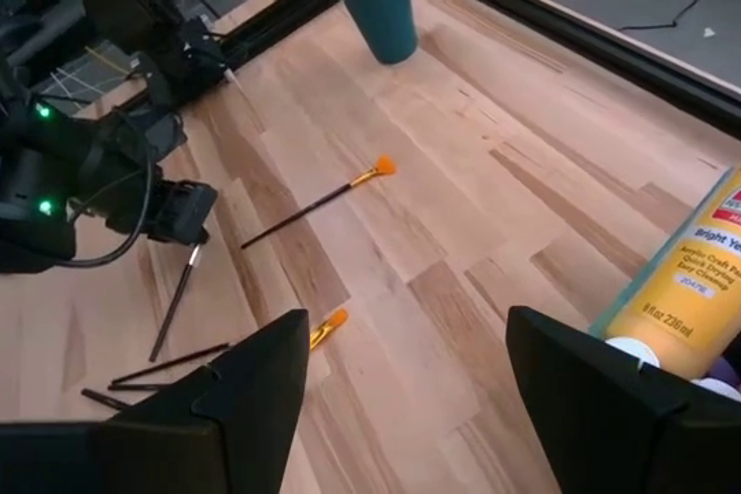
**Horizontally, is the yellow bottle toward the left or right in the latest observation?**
right

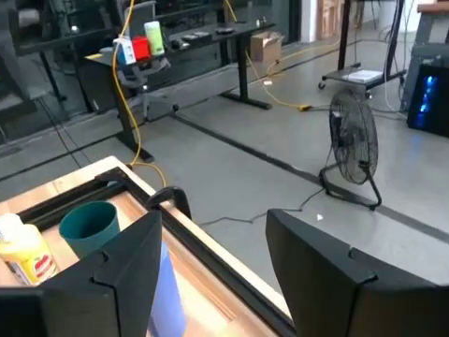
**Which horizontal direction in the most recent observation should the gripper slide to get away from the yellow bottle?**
right

